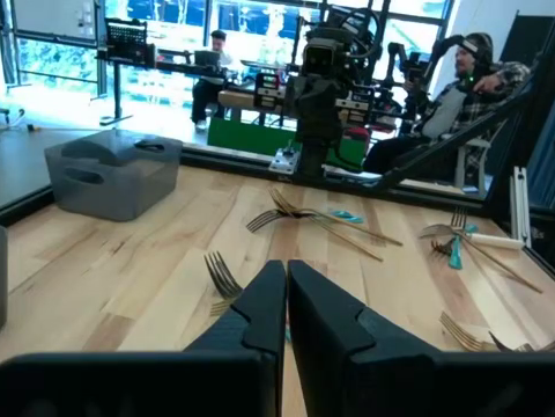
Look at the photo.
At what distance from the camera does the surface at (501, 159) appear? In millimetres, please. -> Seen from the camera, the surface at (501, 159) lies at a depth of 736 mm.
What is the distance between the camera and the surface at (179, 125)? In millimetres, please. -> The range from the camera to the surface at (179, 125) is 3729 mm.
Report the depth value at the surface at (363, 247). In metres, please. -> The surface at (363, 247) sits 0.543 m from the camera.
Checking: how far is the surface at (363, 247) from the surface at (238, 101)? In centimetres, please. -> As the crow flies, the surface at (363, 247) to the surface at (238, 101) is 159.6 cm.
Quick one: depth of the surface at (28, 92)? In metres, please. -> The distance between the lens and the surface at (28, 92) is 4.057 m.
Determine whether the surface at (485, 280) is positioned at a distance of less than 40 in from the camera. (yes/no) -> Yes.
